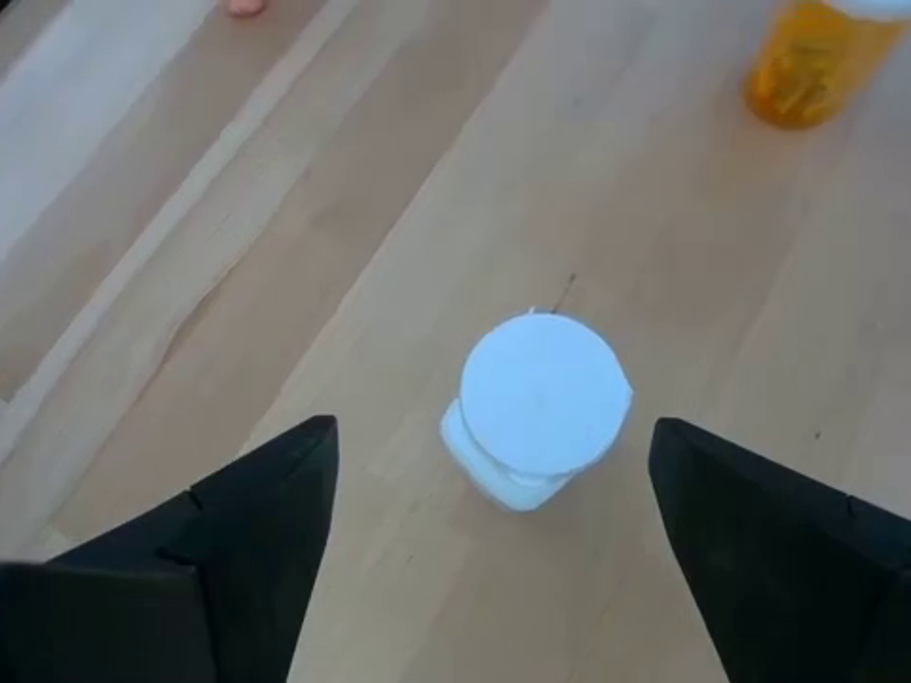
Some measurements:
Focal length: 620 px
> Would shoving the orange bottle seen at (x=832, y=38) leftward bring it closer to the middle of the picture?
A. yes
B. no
A
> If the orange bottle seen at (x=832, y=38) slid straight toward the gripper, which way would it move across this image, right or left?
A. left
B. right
A
